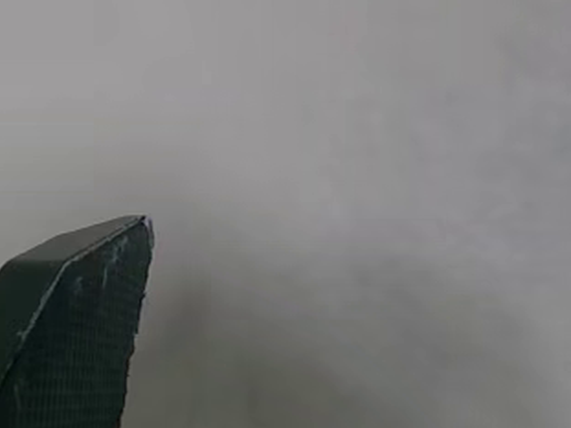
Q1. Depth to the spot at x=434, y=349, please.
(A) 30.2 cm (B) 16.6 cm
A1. B

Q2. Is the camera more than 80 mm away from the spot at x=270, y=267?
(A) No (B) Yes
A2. B

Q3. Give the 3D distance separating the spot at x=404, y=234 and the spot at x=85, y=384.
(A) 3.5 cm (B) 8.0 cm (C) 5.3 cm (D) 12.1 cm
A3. D

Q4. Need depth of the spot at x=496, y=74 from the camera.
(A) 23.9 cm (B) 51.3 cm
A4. A

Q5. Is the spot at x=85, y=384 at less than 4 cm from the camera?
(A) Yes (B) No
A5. B

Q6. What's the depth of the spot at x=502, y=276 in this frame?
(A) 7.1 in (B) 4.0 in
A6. A

